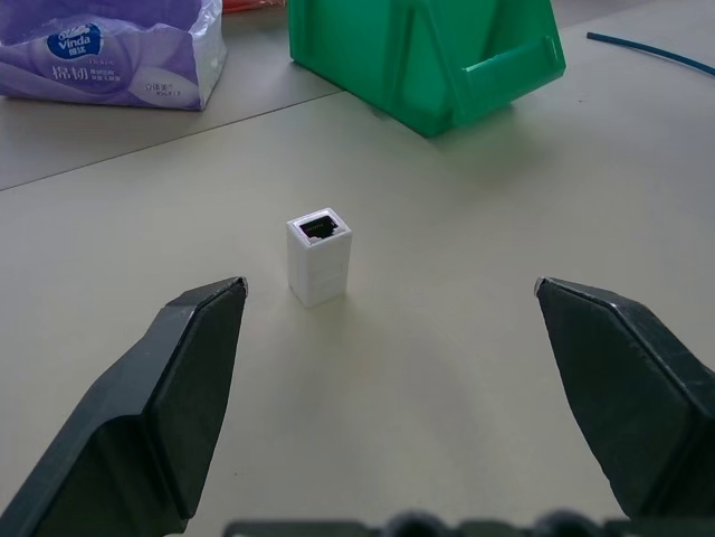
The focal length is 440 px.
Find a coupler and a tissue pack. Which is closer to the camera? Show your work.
Coupler: at (321, 257), depth: about 16.9 cm
Tissue pack: at (112, 50), depth: about 24.4 cm
Comparison: 16.9 < 24.4
Closer to the camera: coupler
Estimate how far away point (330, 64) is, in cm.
31.3
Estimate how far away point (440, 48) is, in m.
0.242
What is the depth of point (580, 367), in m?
0.086
